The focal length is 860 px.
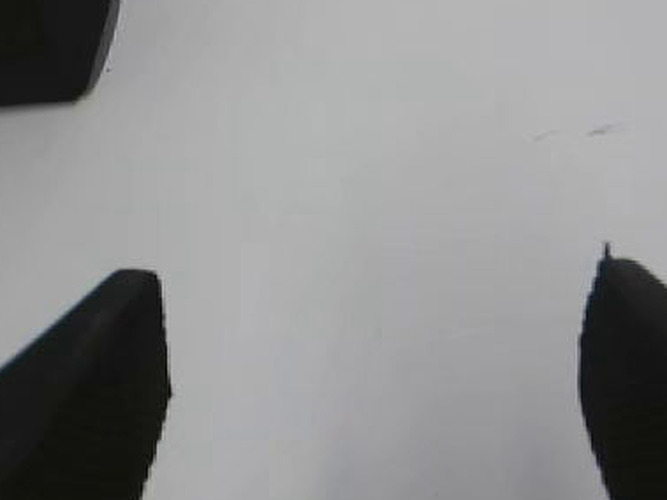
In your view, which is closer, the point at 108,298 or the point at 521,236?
the point at 108,298

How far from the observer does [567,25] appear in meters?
0.41

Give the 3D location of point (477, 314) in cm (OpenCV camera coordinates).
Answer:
(5.7, 2.5, 34.5)

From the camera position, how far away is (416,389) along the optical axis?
0.33m

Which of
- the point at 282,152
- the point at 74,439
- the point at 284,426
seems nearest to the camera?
the point at 74,439

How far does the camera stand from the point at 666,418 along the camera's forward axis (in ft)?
0.31

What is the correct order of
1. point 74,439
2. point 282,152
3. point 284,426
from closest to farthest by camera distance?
1. point 74,439
2. point 284,426
3. point 282,152

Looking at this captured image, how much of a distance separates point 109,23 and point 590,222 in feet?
0.83

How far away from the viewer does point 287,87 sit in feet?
1.33

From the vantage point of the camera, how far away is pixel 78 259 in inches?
14.53

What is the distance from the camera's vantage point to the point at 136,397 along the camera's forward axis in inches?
4.38

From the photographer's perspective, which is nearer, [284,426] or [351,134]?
[284,426]

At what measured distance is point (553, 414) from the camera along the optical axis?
12.76 inches

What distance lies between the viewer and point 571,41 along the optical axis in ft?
1.34

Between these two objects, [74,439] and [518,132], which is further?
[518,132]

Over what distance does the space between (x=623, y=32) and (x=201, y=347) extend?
248 mm

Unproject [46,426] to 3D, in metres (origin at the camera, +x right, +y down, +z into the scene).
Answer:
(-0.027, 0.016, 0.086)

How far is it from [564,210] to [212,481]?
6.96 inches

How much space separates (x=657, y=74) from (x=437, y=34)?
0.11 m

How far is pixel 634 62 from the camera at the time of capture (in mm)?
399

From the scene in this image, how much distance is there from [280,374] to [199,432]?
3.6 cm

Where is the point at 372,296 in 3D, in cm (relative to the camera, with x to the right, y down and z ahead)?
(1.6, 1.9, 35.2)

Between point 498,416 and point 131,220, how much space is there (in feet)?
0.57
